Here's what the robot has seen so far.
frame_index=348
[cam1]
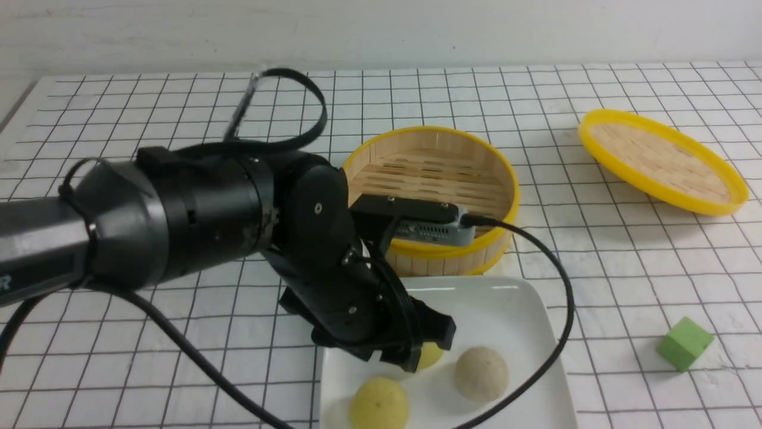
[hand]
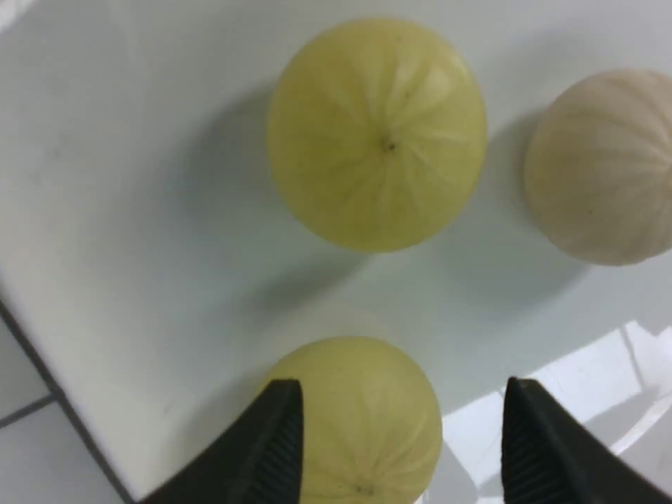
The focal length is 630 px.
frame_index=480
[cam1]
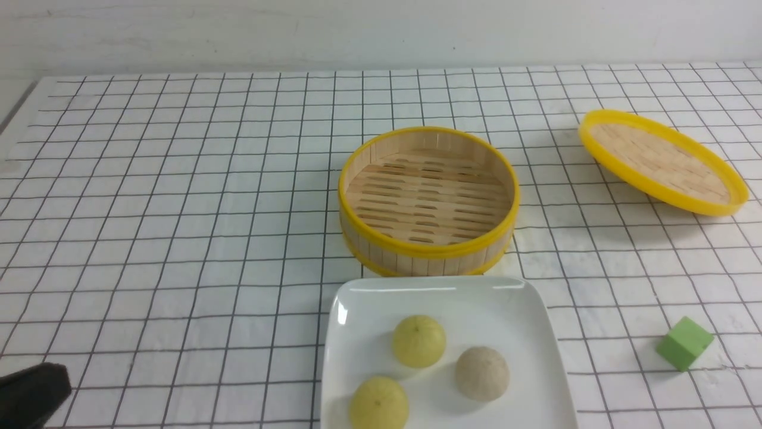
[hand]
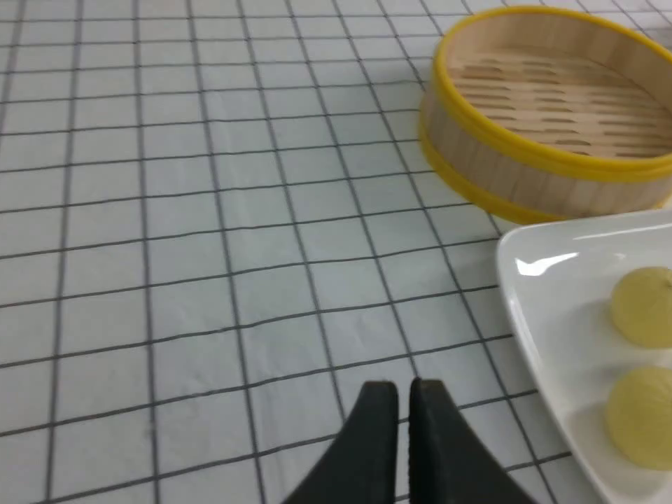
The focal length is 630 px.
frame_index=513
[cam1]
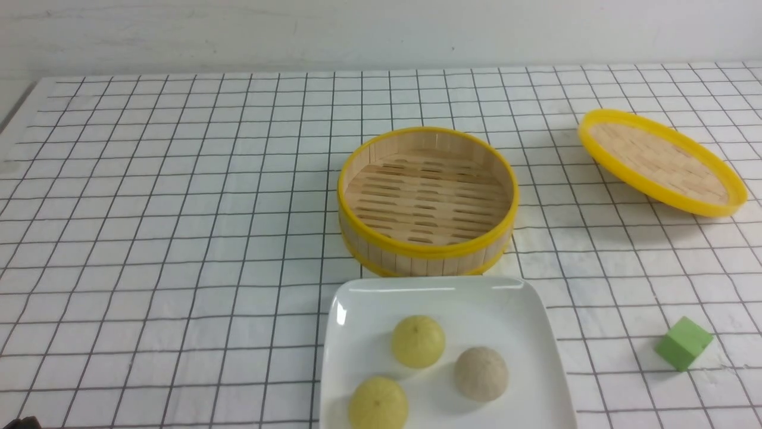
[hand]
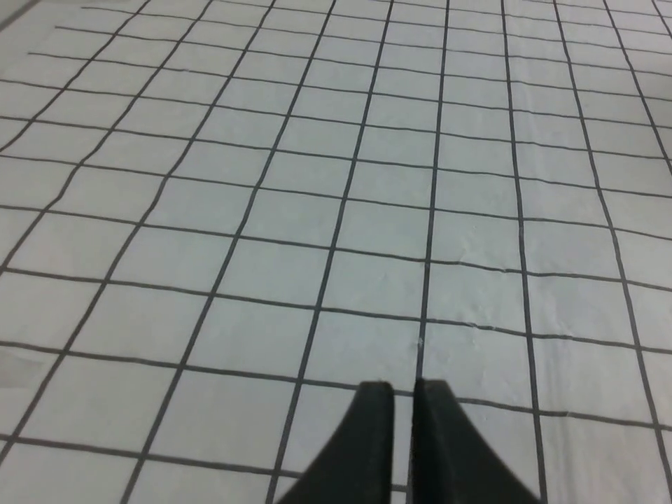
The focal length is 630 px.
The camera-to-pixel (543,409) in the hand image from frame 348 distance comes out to 4.0 in.
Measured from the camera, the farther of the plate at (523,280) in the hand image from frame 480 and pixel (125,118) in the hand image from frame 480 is pixel (125,118) in the hand image from frame 480.
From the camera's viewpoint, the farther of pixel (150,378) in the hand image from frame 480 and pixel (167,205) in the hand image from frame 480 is pixel (167,205) in the hand image from frame 480.
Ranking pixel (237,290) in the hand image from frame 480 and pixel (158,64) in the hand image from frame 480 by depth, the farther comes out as pixel (158,64) in the hand image from frame 480.
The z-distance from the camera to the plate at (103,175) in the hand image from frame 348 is 6.5 in.
